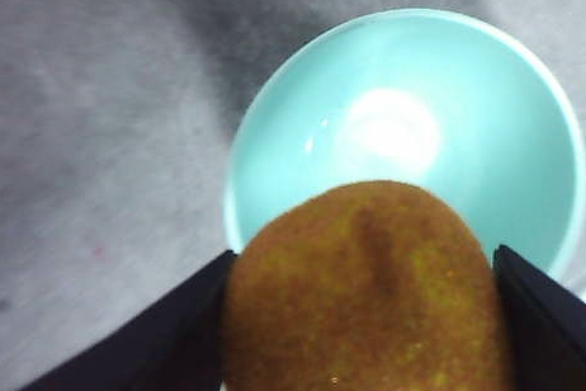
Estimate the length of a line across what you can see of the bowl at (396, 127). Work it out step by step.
Real span ≈ 11.5 cm
Edges: (240, 124), (583, 150)
Apparent span = √((583 − 240)² + (150 − 124)²) = 344 px
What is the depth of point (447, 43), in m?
0.198
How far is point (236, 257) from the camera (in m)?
0.117
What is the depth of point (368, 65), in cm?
21.4
